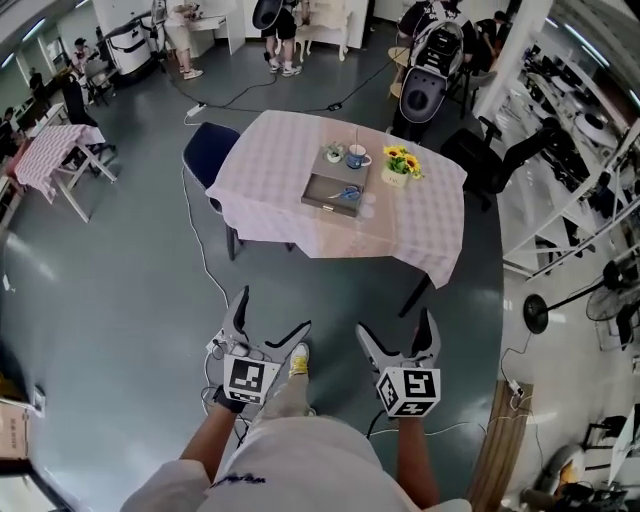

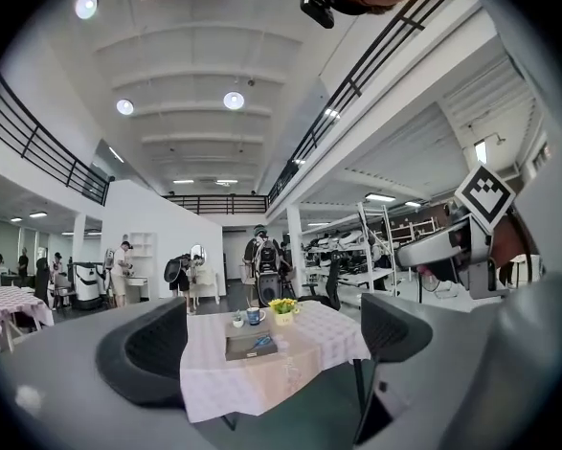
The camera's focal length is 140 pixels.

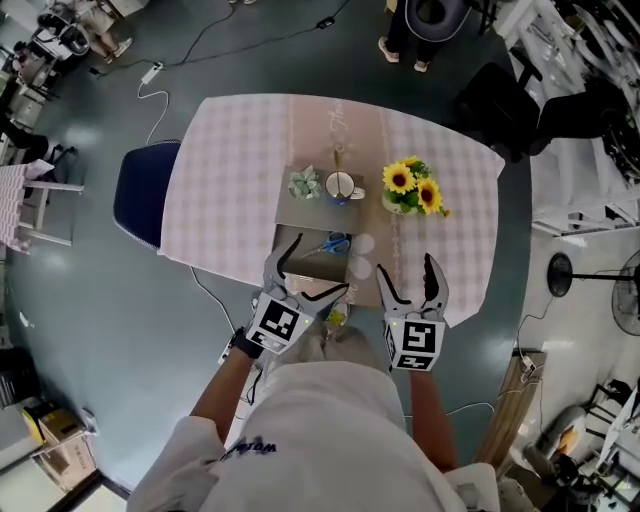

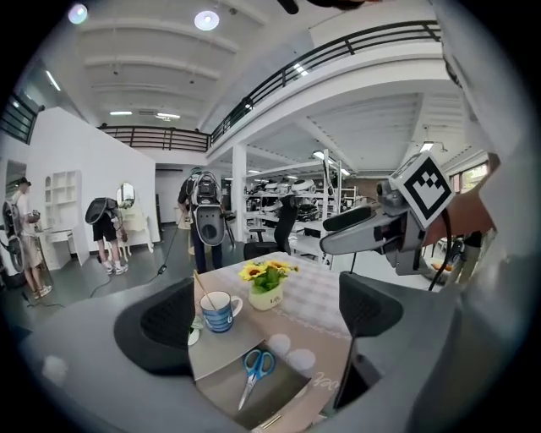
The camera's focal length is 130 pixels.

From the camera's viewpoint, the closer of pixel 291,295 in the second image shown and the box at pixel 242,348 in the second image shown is the box at pixel 242,348 in the second image shown.
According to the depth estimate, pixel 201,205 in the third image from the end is 5.30 m from the camera.
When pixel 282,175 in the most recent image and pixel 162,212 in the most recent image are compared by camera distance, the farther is pixel 162,212 in the most recent image.
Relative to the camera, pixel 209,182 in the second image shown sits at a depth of 7.91 m.
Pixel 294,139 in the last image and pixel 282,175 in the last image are 1.28 m apart.
